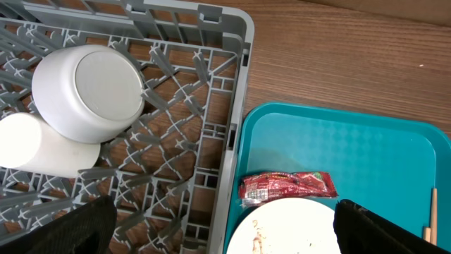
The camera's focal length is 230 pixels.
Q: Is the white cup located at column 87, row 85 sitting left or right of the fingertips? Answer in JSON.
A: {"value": "left"}
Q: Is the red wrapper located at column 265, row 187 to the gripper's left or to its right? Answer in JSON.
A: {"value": "right"}
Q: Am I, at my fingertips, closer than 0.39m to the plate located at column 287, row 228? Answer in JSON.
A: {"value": true}
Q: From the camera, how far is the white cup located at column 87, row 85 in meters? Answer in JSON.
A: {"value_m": 0.236}
